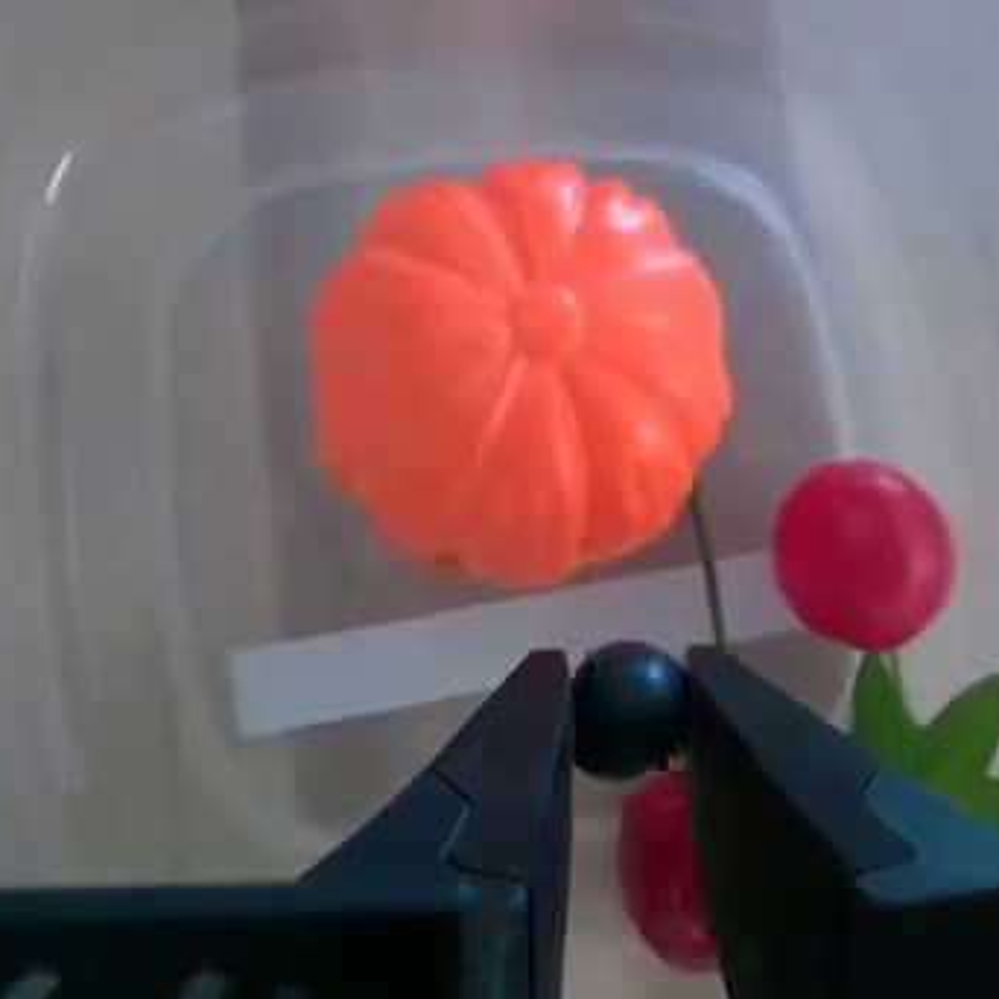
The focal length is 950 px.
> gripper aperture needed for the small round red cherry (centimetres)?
2.6 cm
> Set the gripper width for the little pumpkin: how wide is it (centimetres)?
5.1 cm
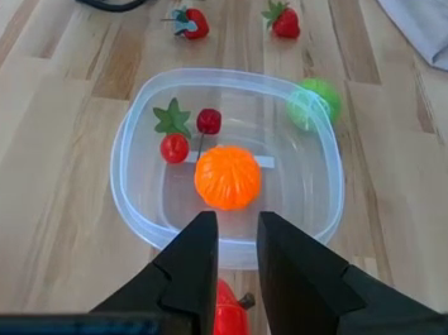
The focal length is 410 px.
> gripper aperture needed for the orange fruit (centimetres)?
4.9 cm
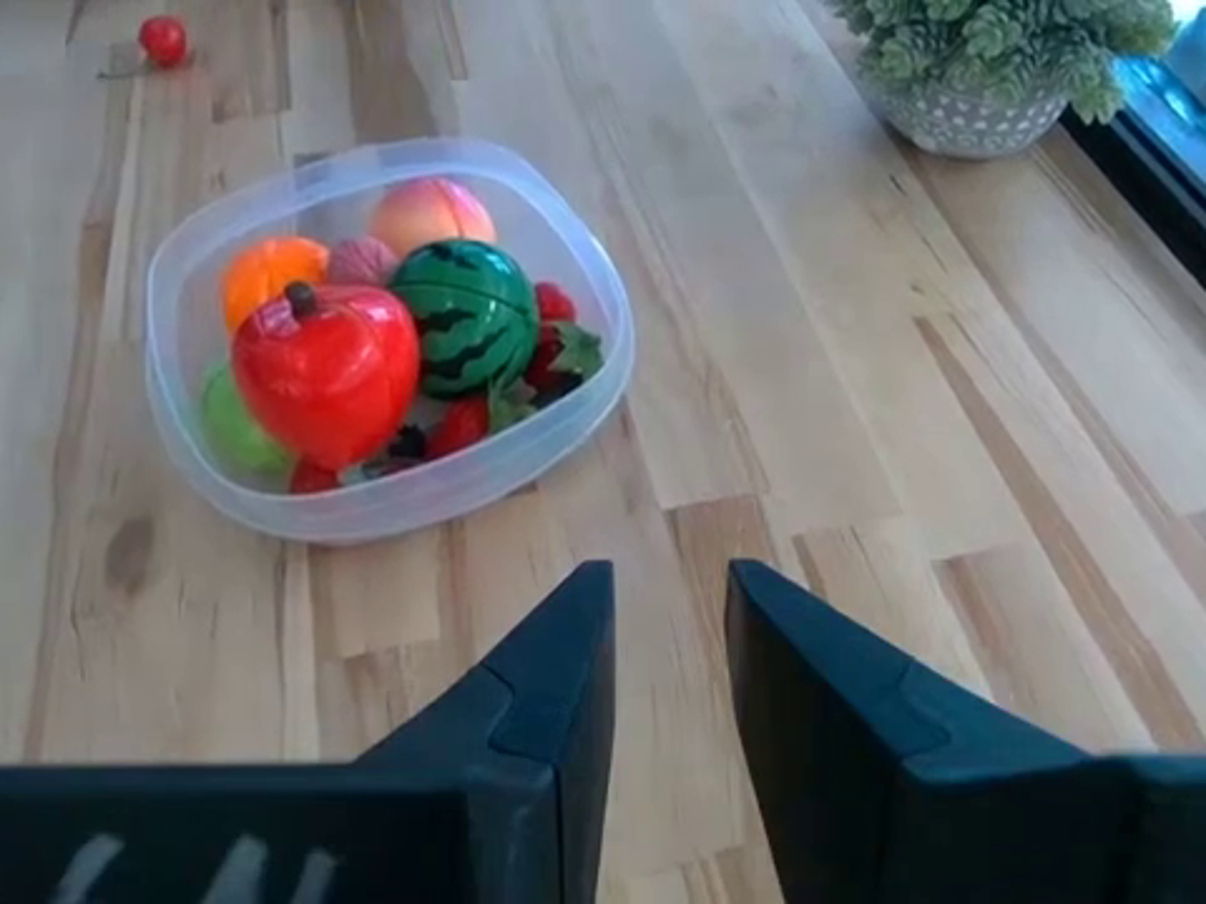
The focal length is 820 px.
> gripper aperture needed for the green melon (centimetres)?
4.3 cm
